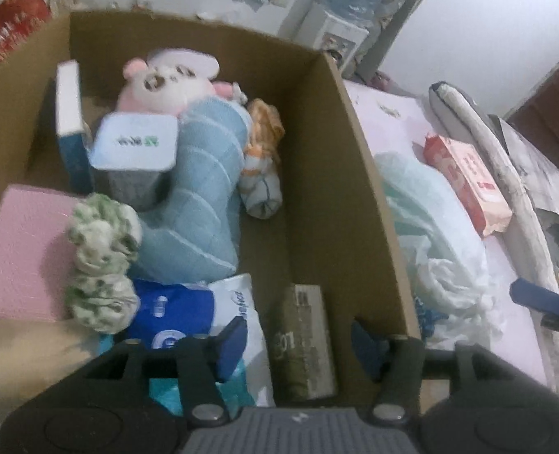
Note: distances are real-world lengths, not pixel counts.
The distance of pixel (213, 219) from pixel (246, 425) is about 6.1 in.
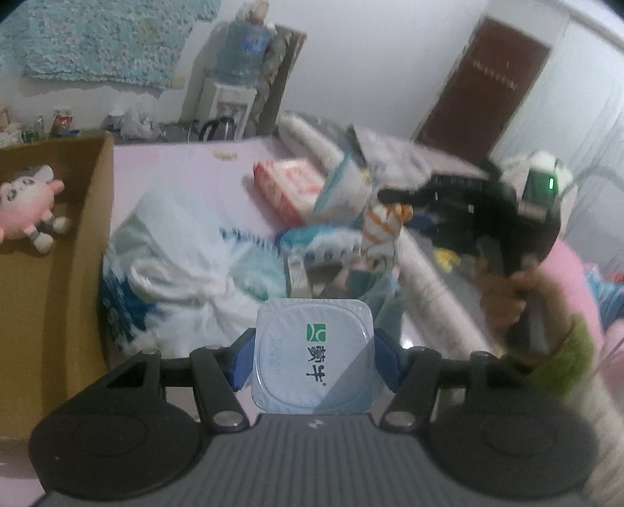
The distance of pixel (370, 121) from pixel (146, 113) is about 69.8 in.
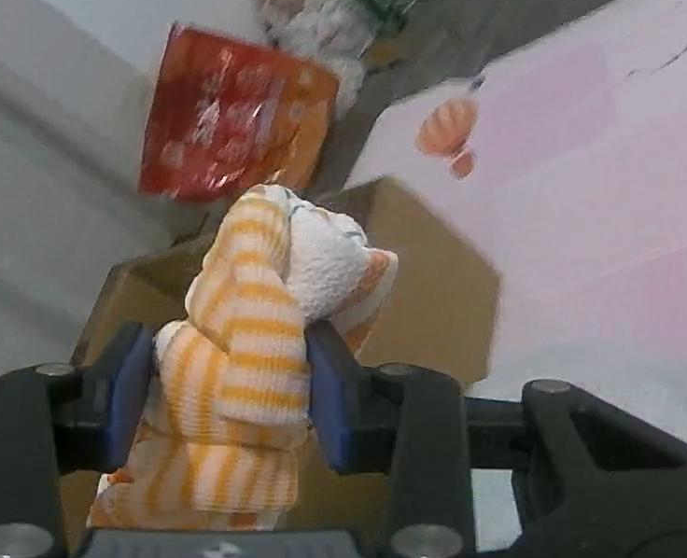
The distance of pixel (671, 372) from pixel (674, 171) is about 5.2 in.
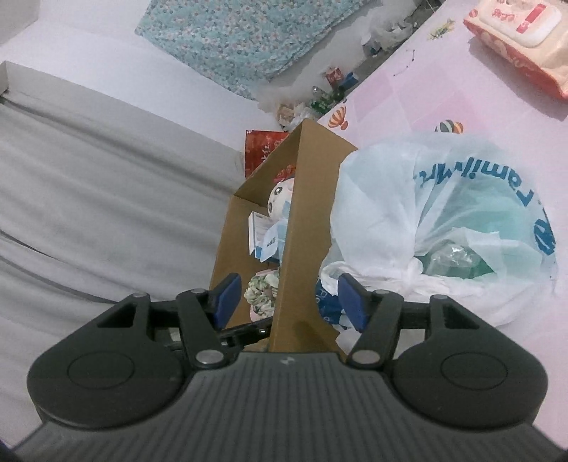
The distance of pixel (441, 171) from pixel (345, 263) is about 4.2 in.
